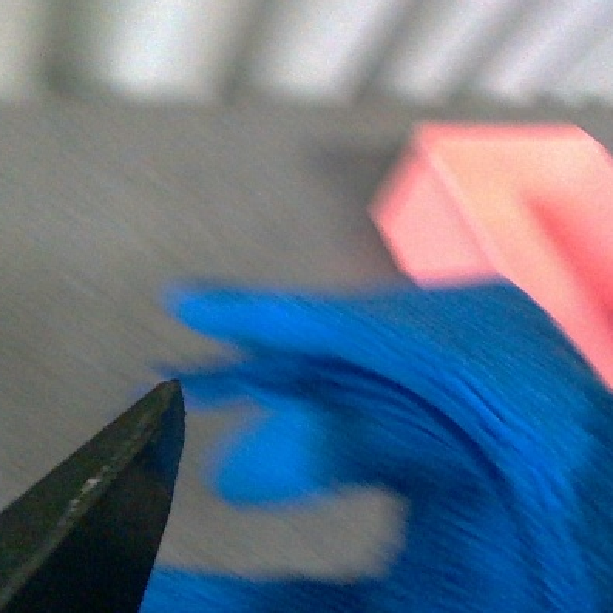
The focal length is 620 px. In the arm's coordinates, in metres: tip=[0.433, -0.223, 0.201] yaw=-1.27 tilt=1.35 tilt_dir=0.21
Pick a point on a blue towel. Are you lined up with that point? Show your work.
Blue towel: at (451, 399)
Where the gripper would land if it went straight down: (400, 407)
Gap right in the image ≈ 0.006 m
Gap up in the image ≈ -0.001 m
Image right, in the arm's axes = (cos(yaw), sin(yaw)) = (cos(-1.27), sin(-1.27)) = (0.296, -0.955)
Image up, in the arm's axes = (-sin(yaw), cos(yaw)) = (0.955, 0.296)
Move = gap right × image right + gap up × image up = 0.006 × (0.296, -0.955) + (-0.001) × (0.955, 0.296) = (0.001, -0.006) m
New position = tip + move = (0.433, -0.223) + (0.001, -0.006) = (0.434, -0.229) m
Distance to move = √(0.001² + (-0.006)²) = 0.006 m
Lined up (within 0.02 m)? 0.006 < 0.02, so yes
